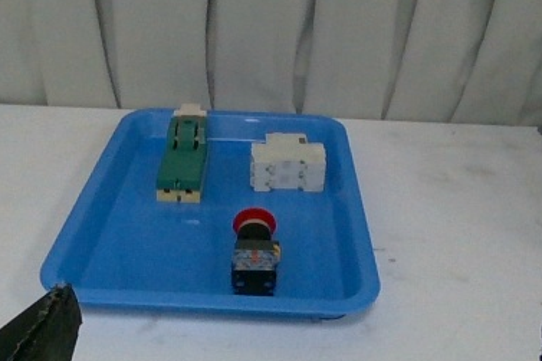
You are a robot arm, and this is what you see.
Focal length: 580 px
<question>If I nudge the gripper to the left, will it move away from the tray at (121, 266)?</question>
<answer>No.</answer>
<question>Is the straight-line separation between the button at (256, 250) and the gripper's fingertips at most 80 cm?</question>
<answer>Yes.</answer>
